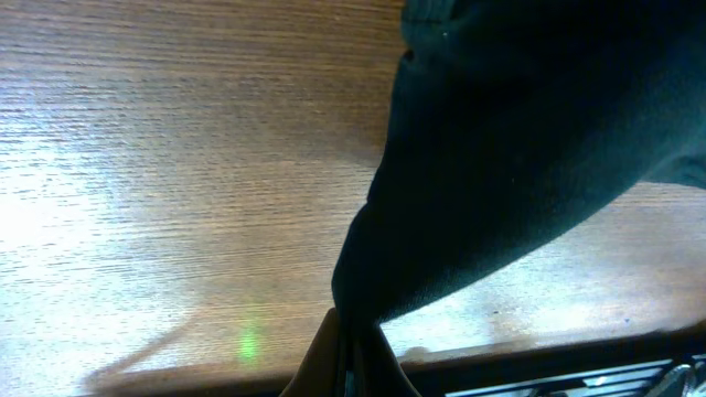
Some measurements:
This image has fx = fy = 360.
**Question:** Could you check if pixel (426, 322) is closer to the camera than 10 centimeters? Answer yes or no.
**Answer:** no

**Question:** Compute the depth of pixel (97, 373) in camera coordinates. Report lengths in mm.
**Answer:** It's about 203 millimeters away.

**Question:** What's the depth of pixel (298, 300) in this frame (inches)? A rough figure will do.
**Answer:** I'd say 8 inches.

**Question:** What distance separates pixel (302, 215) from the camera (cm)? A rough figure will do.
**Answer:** The depth is 16 centimeters.

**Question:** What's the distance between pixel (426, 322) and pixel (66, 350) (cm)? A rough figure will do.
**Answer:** They're about 20 centimeters apart.

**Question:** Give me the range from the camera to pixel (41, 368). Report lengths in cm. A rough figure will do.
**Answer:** Maybe 19 centimeters.

